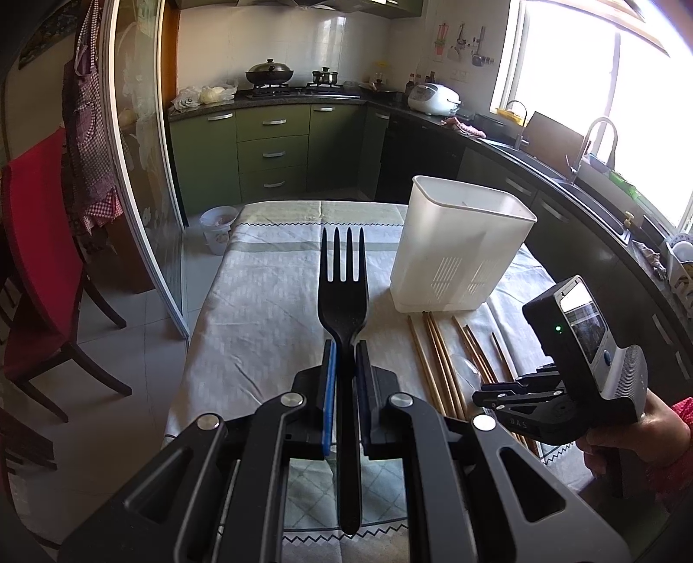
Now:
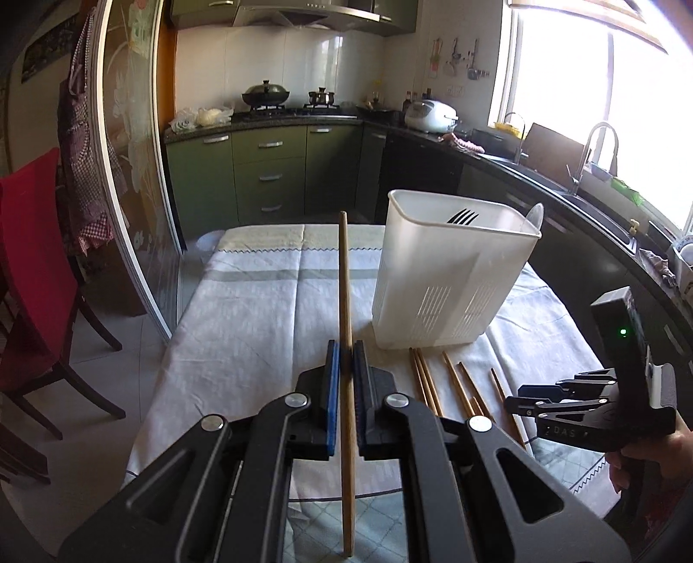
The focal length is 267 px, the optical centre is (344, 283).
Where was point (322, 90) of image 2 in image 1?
[325, 69]
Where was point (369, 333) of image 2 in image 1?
[388, 298]
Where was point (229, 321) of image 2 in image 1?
[260, 287]
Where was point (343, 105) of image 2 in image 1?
[346, 85]
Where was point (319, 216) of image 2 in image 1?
[321, 192]
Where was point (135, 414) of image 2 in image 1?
[142, 390]
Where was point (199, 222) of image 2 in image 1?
[202, 198]
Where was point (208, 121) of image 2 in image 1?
[212, 98]
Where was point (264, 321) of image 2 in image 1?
[294, 286]
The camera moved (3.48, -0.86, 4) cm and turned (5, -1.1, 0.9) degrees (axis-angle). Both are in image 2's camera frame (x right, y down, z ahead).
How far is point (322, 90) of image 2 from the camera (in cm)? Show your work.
Match in image 1: (325, 69)
Lens distortion: too large to triangulate
Estimated depth ~ 152.0 cm
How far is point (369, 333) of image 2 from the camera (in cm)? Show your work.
Match in image 1: (388, 298)
Lens distortion: small
Without the rotation = (388, 298) rotated by (-5, 1.1, -0.9) degrees = (394, 321)
Shift in x = 394 - 369 = 25 px
Pixels from centre = 394 - 344 = 50 px
Depth = (focal length * move right - pixels from centre * move ahead) / shift = (267 * 3.48 - 50 * 4) / 25 = (929.16 - 200) / 25 = 729.16 / 25 = 29.2 cm
